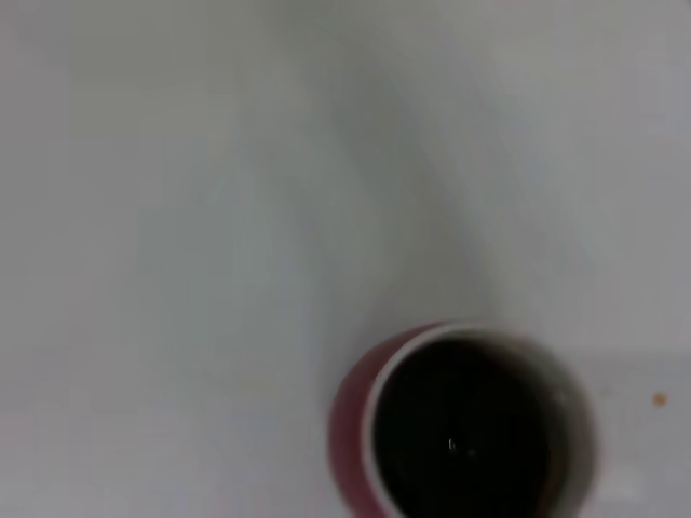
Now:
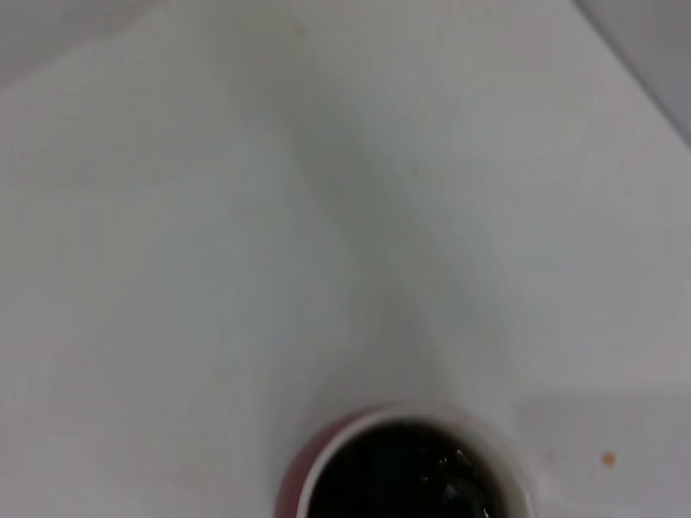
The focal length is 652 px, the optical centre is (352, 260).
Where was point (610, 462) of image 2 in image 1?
[662, 402]
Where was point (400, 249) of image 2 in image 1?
[461, 178]
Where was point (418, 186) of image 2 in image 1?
[483, 113]
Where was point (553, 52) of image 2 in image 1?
out of view
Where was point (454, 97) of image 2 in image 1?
[525, 22]
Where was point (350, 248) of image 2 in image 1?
[410, 174]
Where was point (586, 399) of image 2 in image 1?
[643, 339]
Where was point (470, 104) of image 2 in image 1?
[542, 30]
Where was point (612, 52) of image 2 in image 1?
out of view
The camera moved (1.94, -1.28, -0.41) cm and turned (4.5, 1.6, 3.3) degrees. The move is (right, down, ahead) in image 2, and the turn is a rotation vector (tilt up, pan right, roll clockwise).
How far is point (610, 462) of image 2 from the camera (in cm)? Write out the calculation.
Same point in image 1: (662, 402)
Lens distortion: small
Without the rotation = (662, 402) rotated by (-4.5, -1.6, -3.3) degrees = (655, 437)
Parallax in x = 655 - 610 = 45 px
Pixels from centre = 655 - 352 = 303 px
Depth = (focal length * move right - pixels from centre * move ahead) / parallax = (652 * 1.94 - 303 * (-0.41)) / 45 = (1264.88 - (-124.23)) / 45 = 1389.11 / 45 = 30.9 cm
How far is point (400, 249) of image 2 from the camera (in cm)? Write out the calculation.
Same point in image 1: (461, 178)
Lens distortion: small
Without the rotation = (461, 178) rotated by (-4.5, -1.6, -3.3) degrees = (438, 224)
Parallax in x = 438 - 400 = 38 px
Pixels from centre = 438 - 352 = 86 px
Depth = (focal length * move right - pixels from centre * move ahead) / parallax = (652 * 1.94 - 86 * (-0.41)) / 38 = (1264.88 - (-35.26)) / 38 = 1300.14 / 38 = 34.2 cm
